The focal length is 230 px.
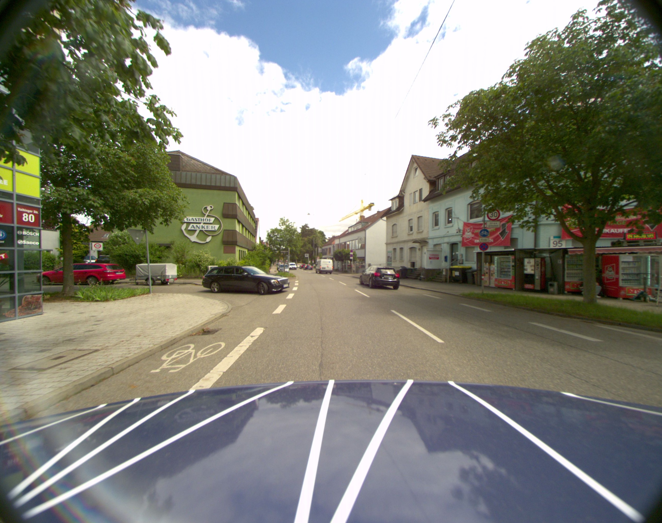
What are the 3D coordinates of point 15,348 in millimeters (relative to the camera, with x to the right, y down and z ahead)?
(-6803, 1812, 4988)

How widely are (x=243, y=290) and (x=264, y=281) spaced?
4.31ft

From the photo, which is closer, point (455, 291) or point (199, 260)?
point (455, 291)

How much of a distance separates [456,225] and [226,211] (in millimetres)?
22125

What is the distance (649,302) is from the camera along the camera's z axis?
9607mm

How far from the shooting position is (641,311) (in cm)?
840

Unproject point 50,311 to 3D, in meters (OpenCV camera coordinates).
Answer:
(-9.98, 1.68, 8.23)

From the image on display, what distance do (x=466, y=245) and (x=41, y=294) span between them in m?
22.3

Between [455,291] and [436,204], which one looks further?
[436,204]

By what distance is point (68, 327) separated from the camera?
6.61 metres

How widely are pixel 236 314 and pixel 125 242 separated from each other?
1962cm

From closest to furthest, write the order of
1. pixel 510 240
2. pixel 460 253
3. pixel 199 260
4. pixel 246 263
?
pixel 510 240, pixel 460 253, pixel 199 260, pixel 246 263

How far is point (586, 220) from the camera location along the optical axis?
698 centimetres

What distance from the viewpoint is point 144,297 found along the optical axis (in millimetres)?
11298

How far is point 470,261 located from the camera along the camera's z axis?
708 inches

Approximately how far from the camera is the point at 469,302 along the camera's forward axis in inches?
420

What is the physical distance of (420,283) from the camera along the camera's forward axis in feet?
60.9

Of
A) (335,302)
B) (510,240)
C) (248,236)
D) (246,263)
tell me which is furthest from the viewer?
(248,236)

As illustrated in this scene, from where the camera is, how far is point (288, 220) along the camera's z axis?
28.5 metres

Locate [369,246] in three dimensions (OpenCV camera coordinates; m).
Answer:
(6.19, -2.95, 38.27)

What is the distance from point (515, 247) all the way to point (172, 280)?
23.5 metres

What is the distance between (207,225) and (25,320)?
1866 cm

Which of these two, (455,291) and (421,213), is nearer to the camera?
(455,291)
